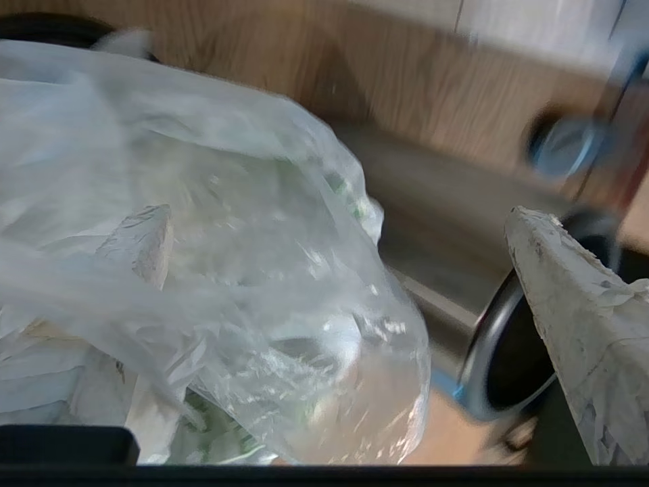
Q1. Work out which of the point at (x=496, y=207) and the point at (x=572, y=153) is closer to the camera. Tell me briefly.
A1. The point at (x=496, y=207), I think.

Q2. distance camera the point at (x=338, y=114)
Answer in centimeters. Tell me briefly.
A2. 56.1cm, roughly.

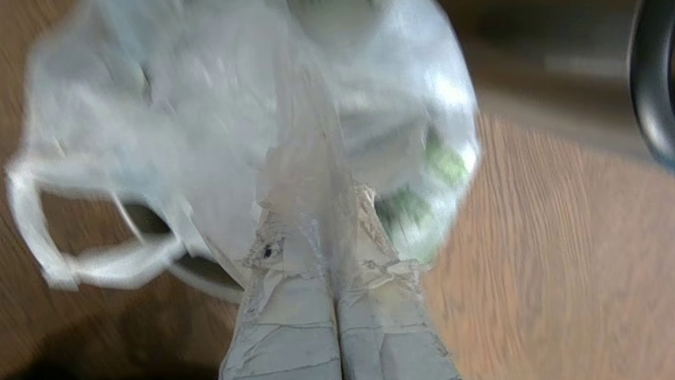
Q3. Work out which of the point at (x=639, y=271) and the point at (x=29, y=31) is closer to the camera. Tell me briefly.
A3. The point at (x=29, y=31), I think.

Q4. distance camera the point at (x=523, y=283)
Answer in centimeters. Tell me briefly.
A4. 79.5cm, roughly.

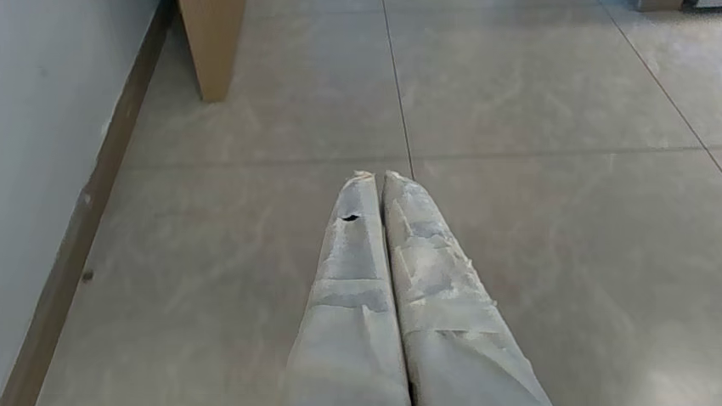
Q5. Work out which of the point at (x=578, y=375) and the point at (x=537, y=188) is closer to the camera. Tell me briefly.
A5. The point at (x=578, y=375), I think.

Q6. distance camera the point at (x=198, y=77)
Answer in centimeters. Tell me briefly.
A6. 123.7cm, roughly.

